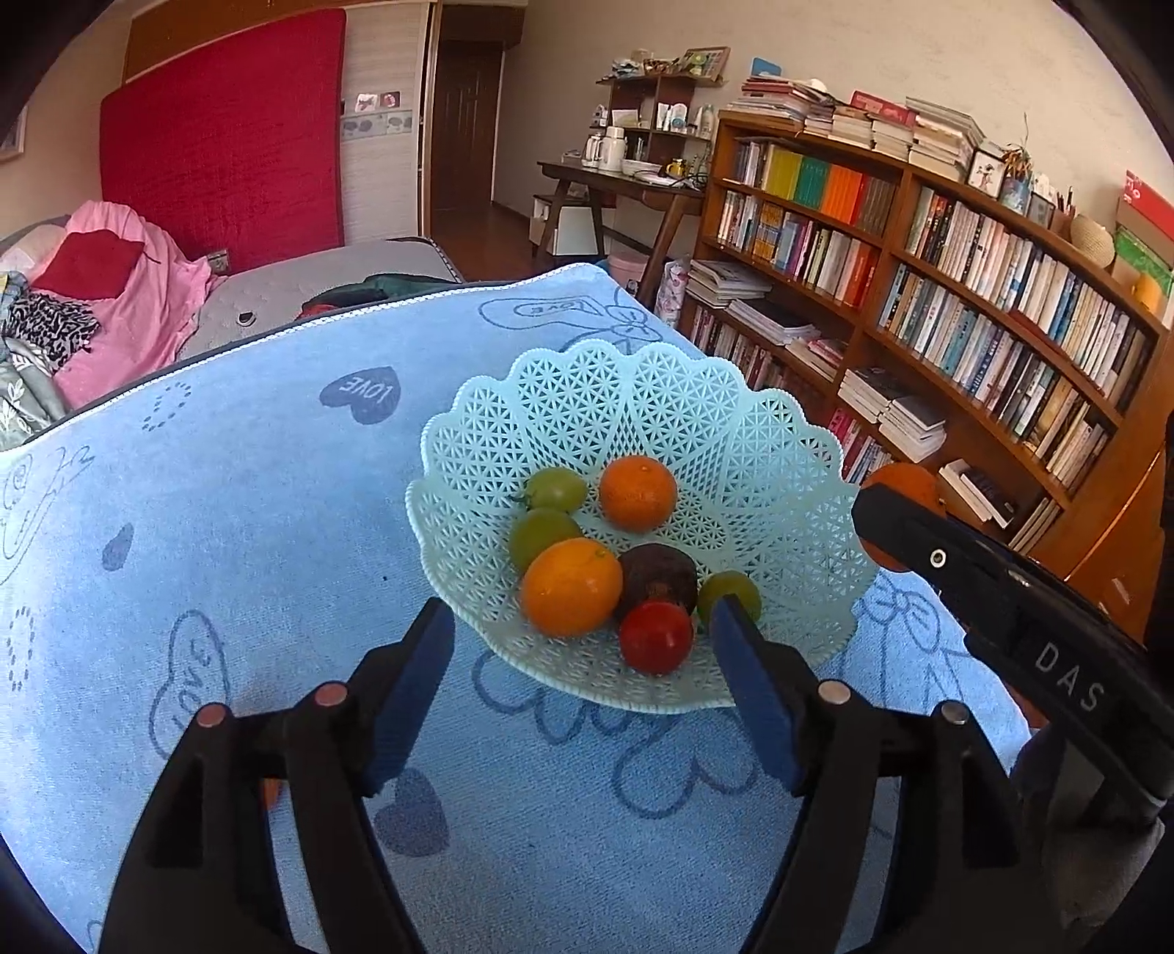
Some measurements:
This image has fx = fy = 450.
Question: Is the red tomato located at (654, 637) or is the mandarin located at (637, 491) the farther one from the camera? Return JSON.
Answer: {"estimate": "mandarin"}

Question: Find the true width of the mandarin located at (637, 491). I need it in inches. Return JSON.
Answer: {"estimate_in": 1.6}

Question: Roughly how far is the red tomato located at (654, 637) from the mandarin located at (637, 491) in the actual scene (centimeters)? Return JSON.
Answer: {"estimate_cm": 7.9}

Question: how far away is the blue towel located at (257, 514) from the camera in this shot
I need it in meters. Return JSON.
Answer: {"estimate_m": 0.215}

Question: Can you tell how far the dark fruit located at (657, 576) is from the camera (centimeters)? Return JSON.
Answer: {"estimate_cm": 18.5}

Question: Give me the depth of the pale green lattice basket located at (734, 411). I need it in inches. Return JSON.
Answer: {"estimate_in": 10.4}

